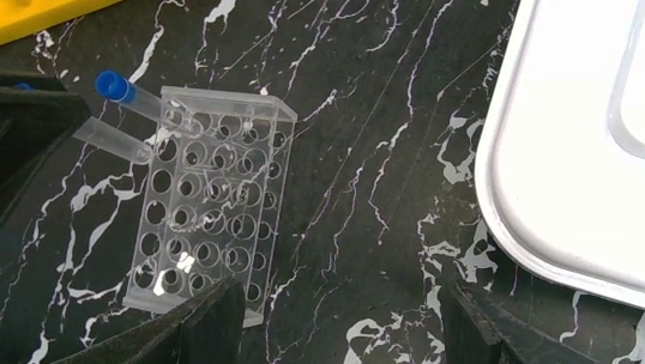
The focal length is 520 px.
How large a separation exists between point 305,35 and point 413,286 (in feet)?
0.56

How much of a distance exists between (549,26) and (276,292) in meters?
0.23

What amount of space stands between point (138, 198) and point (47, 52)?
135mm

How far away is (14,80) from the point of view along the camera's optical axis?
236 millimetres

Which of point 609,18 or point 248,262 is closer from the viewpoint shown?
point 609,18

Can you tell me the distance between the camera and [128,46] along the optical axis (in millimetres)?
379

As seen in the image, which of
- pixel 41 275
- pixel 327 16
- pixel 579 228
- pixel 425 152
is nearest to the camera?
pixel 579 228

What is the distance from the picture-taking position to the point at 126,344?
94mm

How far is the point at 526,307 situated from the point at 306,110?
17.6cm

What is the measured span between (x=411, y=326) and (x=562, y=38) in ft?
0.63

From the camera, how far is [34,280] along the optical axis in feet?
1.22

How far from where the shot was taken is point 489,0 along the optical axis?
0.31 meters

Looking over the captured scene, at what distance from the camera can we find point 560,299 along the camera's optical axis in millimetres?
270

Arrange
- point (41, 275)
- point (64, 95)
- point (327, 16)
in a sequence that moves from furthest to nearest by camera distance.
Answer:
point (41, 275) → point (327, 16) → point (64, 95)

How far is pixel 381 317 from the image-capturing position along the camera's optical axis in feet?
0.97

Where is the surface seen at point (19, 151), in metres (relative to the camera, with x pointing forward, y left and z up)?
(0.226, 0.124, 0.012)

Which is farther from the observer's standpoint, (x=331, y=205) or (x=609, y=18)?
(x=331, y=205)

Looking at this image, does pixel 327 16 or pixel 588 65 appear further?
pixel 327 16

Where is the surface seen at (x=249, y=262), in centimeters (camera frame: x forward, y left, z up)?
(32.5, 4.4, -5.1)

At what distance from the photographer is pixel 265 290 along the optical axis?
319mm

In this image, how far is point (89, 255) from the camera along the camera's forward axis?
14.26 inches

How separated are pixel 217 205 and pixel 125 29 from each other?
0.15 meters

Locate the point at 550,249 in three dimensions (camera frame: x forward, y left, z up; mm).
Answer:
(137, -63, -18)
